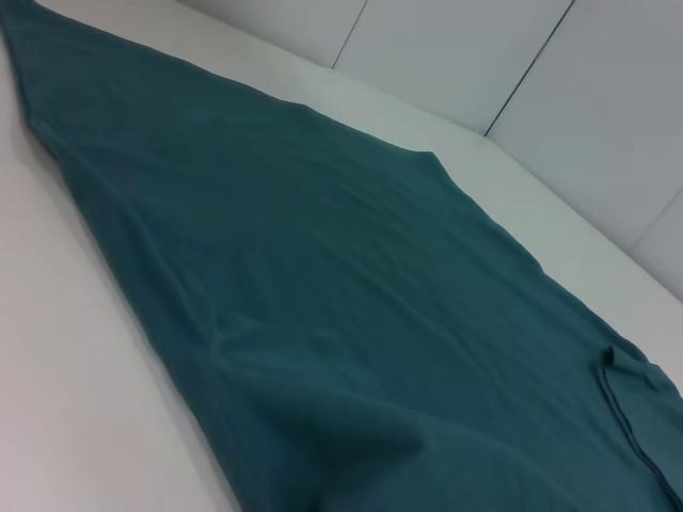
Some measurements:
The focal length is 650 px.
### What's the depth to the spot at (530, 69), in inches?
Roughly 48.7 in.

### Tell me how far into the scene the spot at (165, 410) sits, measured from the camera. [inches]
That's 10.5 in.

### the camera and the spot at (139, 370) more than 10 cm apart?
yep

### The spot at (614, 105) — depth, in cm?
It's roughly 109.5 cm from the lens.

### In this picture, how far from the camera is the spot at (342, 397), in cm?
Estimated at 28.5 cm.

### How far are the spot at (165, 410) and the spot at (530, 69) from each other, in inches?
About 45.1 in apart.

